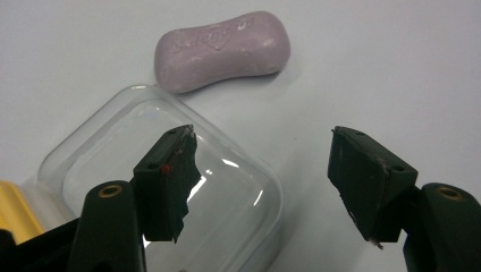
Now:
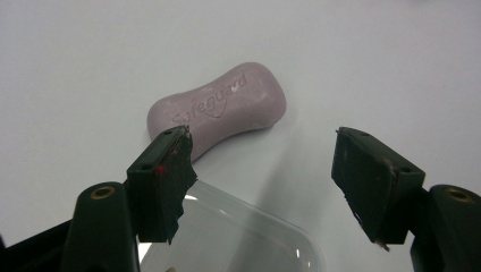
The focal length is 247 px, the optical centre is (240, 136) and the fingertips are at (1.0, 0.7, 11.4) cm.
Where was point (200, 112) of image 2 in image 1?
[202, 43]
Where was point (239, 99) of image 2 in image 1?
[243, 36]
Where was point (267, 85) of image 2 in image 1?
[273, 29]
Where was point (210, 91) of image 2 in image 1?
[217, 27]
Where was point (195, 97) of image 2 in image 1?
[202, 30]
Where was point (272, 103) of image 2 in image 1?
[275, 47]
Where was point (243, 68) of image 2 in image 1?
[254, 13]
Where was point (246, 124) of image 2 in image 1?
[244, 63]
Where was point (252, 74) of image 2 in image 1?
[261, 18]
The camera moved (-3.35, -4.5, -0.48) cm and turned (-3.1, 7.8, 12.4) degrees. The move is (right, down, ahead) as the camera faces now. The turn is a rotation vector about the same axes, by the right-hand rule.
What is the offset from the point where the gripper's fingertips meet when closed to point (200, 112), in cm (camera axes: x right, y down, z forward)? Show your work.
In image 1: (202, 43)
Lens distortion: small
Corrected for the turn = (202, 43) rotated by (3.1, -7.8, -12.4) degrees = (144, 39)
Parallax in y = 39 - 112 = -73 px
Pixels from centre = 39 - 136 = -97 px
Depth = (focal length · move down - pixels from centre · move ahead) / parallax = (247 · (-4.5) - (-97) · (-0.48)) / (-73) = (-1111.5 - 46.56) / (-73) = -1158.06 / (-73) = 15.9 cm
Right of the camera = (x - centre x) · depth / focal length = (200 - 240) · 15.9 / 247 = -2.6 cm
Down from the camera = (y - centre y) · depth / focal length = (112 - 136) · 15.9 / 247 = -1.5 cm
Offset = (right, down, depth) - fingertips = (-2.6, -1.5, 15.9) - (1.0, 0.7, 11.4) = (-3.6, -2.2, 4.5) cm
Is that point where the fingertips would close? no
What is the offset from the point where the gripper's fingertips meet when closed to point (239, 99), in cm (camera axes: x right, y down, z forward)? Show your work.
In image 1: (243, 36)
Lens distortion: small
Corrected for the turn = (243, 36) rotated by (3.1, -7.8, -12.4) degrees = (185, 24)
Parallax in y = 24 - 99 = -75 px
Pixels from centre = 24 - 136 = -112 px
Depth = (focal length · move down - pixels from centre · move ahead) / parallax = (247 · (-4.5) - (-112) · (-0.48)) / (-75) = (-1111.5 - 53.76) / (-75) = -1165.26 / (-75) = 15.5 cm
Right of the camera = (x - centre x) · depth / focal length = (239 - 240) · 15.5 / 247 = -0.1 cm
Down from the camera = (y - centre y) · depth / focal length = (99 - 136) · 15.5 / 247 = -2.3 cm
Offset = (right, down, depth) - fingertips = (-0.1, -2.3, 15.5) - (1.0, 0.7, 11.4) = (-1.1, -3.0, 4.1) cm
Is that point where the fingertips would close? no
